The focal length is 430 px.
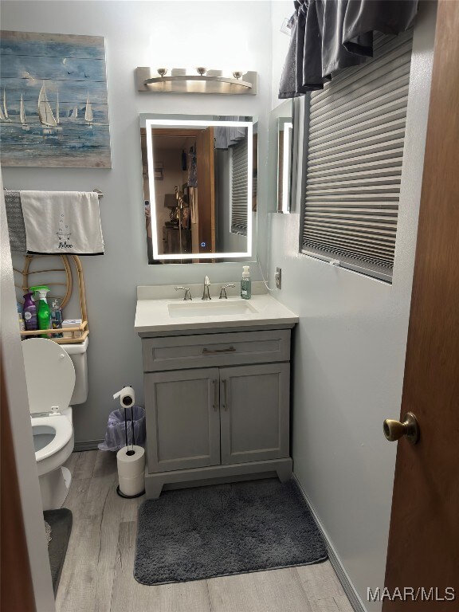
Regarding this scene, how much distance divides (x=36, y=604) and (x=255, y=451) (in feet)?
4.88

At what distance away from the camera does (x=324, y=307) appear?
1729 millimetres

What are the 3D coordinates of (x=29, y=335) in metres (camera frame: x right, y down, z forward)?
(-1.05, 0.15, 2.27)

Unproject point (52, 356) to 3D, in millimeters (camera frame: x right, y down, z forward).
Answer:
(-897, 257, 2188)

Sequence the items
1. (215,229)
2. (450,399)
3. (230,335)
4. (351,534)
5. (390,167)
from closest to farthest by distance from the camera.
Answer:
(450,399)
(390,167)
(351,534)
(230,335)
(215,229)

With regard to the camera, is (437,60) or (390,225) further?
(390,225)

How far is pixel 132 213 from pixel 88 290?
50 centimetres

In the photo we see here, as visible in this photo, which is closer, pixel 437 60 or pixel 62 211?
pixel 437 60

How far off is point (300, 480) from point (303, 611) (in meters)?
0.66

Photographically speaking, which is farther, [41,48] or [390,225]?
[41,48]

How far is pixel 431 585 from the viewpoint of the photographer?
0.81 metres

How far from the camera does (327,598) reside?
1.59 metres

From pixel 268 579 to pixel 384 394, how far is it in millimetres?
941

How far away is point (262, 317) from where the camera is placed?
2074 millimetres

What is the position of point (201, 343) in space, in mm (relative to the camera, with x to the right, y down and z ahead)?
(-134, 180, 2047)

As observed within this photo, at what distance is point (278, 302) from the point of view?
7.80ft

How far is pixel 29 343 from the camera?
2.15 meters

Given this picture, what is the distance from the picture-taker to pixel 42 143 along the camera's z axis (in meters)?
2.21

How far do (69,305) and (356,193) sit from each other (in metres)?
1.69

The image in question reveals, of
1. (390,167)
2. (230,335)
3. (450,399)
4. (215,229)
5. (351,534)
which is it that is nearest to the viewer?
(450,399)

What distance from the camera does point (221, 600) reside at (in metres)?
1.59

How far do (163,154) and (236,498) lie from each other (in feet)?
6.01

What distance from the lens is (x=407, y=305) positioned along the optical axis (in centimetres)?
115
